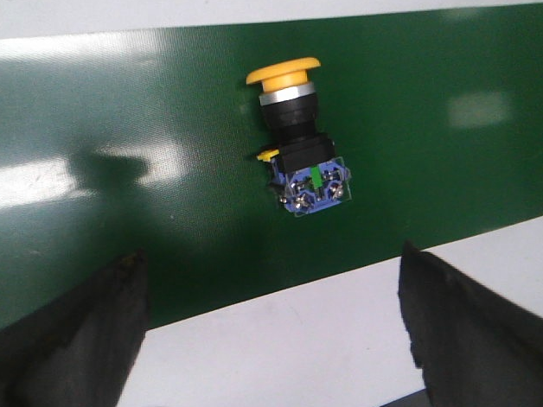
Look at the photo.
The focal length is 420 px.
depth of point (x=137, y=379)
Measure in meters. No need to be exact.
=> Around 0.28 m.
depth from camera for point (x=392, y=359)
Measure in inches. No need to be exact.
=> Around 14 in.
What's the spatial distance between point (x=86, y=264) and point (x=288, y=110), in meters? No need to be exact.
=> Around 0.12 m.
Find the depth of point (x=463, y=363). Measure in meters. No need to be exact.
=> Around 0.08 m.
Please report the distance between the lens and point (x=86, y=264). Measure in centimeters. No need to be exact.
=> Around 21 cm.
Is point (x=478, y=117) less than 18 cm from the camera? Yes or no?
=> No.
